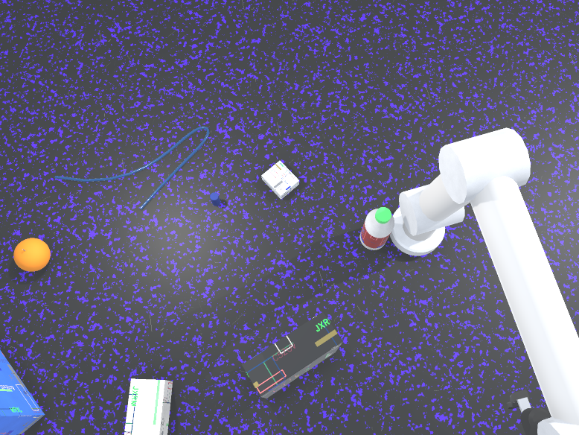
distance camera pixel (449, 230) 47.6 in.
How far does pixel (40, 246) lie from the point of view of this shot? I'd say 45.3 in.
For this image, determine the depth of the box @ (292, 355). That's 36.6 in.
